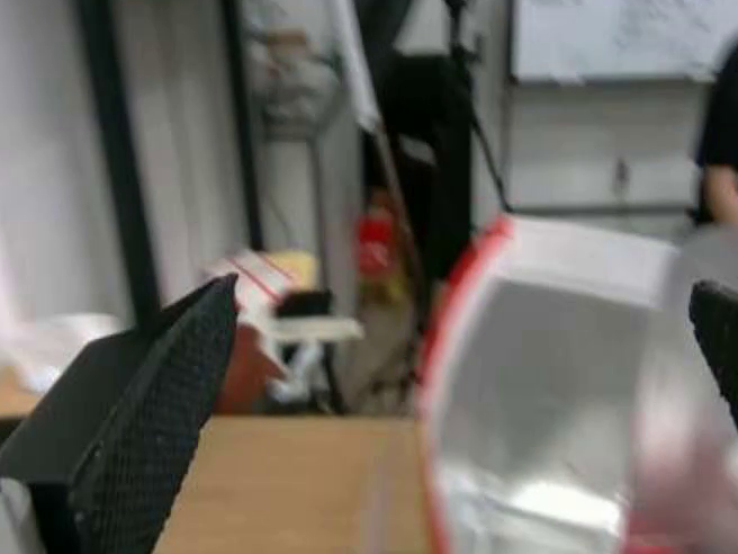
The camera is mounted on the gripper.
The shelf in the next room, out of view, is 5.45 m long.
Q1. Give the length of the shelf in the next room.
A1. The shelf is 5.45 m long.

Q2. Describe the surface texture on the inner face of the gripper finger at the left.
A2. It is covered in a fine grid of small raised bumps.

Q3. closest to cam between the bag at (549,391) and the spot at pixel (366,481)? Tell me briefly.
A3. That's the bag at (549,391).

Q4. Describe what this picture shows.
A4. A blurry view past two dark gripper fingers shows a shiny silvery object with a red and white edge above a wooden surface, with a cluttered room and a whiteboard behind.

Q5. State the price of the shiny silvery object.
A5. Can't tell from the photo.

